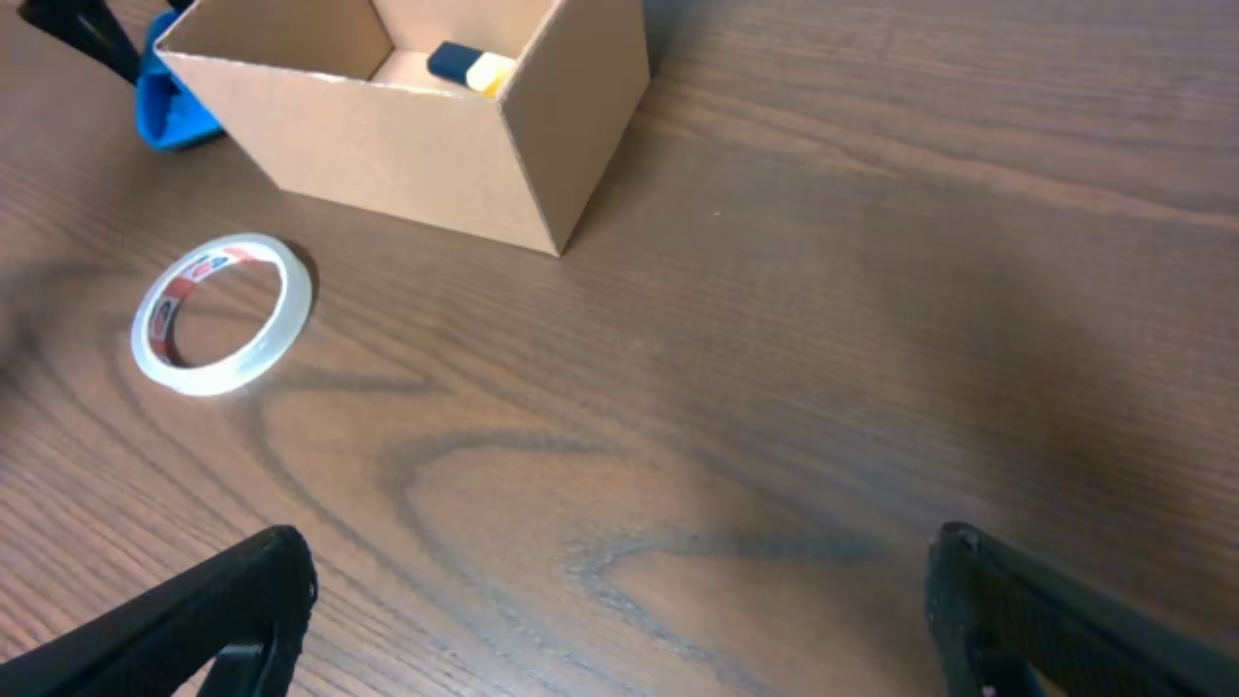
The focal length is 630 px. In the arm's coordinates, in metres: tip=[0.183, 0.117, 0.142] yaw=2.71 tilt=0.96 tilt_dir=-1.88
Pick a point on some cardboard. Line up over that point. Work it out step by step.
Cardboard: pixel (372, 136)
Going straight down, the gripper lands at: (686, 652)
Gap right in the picture ~ -0.126 m
Gap up in the picture ~ 0.206 m
Picture right, in the arm's axes = (cos(yaw), sin(yaw)) = (cos(2.71), sin(2.71)) = (-0.908, 0.418)
Picture up, in the arm's axes = (-sin(yaw), cos(yaw)) = (-0.418, -0.908)
Move = gap right * picture right + gap up * picture up = -0.126 * (-0.908, 0.418) + 0.206 * (-0.418, -0.908) = (0.028, -0.240) m
Goal = tip + move = (0.183, 0.117) + (0.028, -0.240) = (0.211, -0.123) m
Length of the move = sqrt(0.028**2 + (-0.240)**2) = 0.242 m
Lined up to begin with (within 0.02 m)? 0.242 >= 0.02, so no
